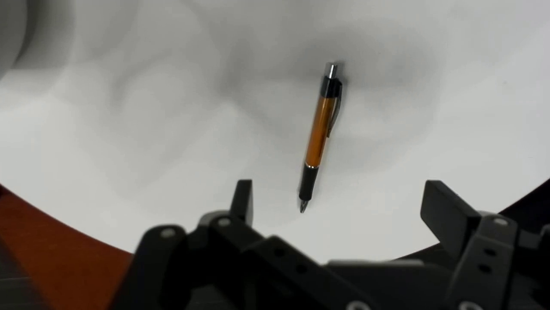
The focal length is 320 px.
1. For pixel column 394, row 254 and pixel column 84, row 129, which is farther from the camera?
pixel column 394, row 254
2. Do you think pixel column 203, row 16 or the pen seen at column 316, row 137 is closer to the camera?
pixel column 203, row 16
3. What is the depth value of pixel column 159, row 65 (cm)?
23.4 cm
